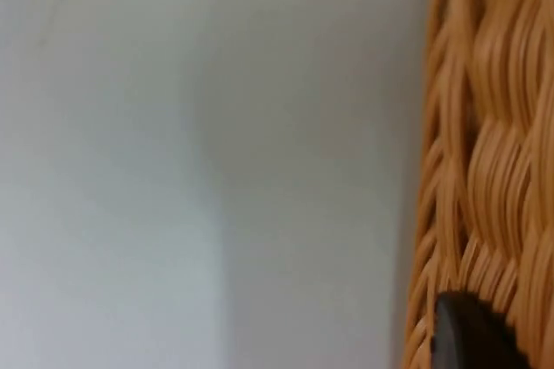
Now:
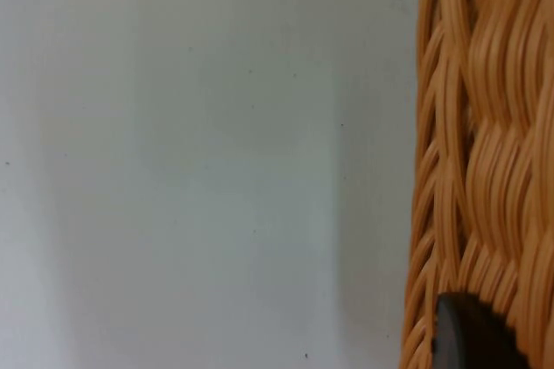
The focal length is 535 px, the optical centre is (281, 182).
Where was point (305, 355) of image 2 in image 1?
out of view
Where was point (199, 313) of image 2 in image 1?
out of view
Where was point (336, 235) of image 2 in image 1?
out of view
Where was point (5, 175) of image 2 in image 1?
out of view
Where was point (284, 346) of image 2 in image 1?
out of view
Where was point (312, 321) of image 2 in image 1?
out of view
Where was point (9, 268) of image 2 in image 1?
out of view
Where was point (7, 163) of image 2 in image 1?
out of view
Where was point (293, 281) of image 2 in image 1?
out of view
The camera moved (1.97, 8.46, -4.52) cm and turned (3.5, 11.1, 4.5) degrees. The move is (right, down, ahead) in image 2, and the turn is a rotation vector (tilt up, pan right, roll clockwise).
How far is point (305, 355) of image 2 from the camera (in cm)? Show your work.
Match in image 1: out of view, so can't triangulate
Estimated depth: about 26.8 cm
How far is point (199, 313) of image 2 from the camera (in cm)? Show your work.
Match in image 1: out of view, so can't triangulate
Estimated depth: about 23.5 cm
